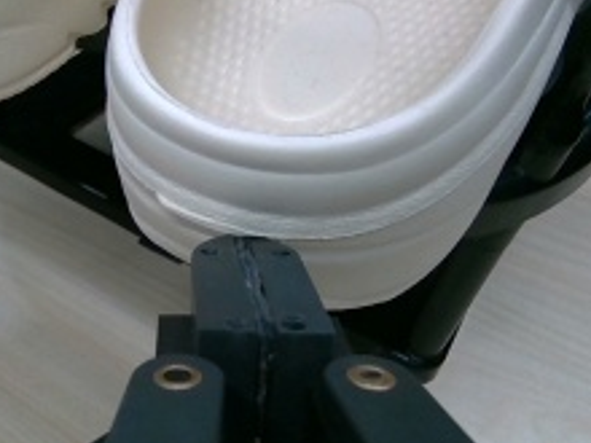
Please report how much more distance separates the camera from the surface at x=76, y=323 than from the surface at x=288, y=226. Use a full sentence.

Depth-wise, the surface at x=76, y=323 exceeds the surface at x=288, y=226 by 0.126 meters.

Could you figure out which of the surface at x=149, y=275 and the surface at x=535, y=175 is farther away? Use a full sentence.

Comparing the surface at x=149, y=275 with the surface at x=535, y=175, the object at greater depth is the surface at x=149, y=275.

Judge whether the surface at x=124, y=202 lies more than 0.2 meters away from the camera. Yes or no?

yes

